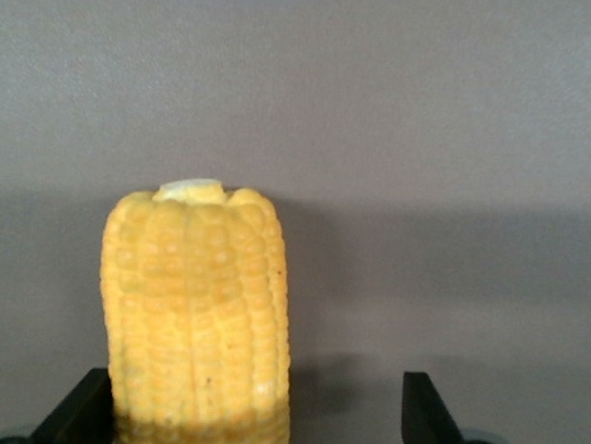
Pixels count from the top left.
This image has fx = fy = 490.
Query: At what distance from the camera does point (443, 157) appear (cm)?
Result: about 15 cm
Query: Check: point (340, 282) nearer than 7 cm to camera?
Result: nope
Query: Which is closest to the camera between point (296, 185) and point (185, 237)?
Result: point (185, 237)
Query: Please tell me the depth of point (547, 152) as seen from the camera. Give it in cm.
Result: about 15 cm
